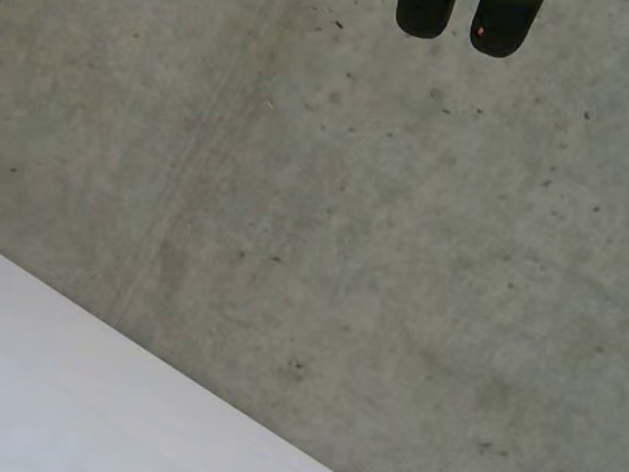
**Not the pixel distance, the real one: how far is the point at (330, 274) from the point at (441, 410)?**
approx 17.8 cm

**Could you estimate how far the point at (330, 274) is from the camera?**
I'd estimate 66.9 cm.

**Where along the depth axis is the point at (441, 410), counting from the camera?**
Maybe 65.9 cm.

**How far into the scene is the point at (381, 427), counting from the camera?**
Depth: 66.9 cm.

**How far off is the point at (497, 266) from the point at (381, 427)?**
That's roughly 20.7 cm.

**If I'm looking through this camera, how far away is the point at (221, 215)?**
Approximately 68.5 cm.

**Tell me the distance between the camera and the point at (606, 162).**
Looks like 62.3 cm.

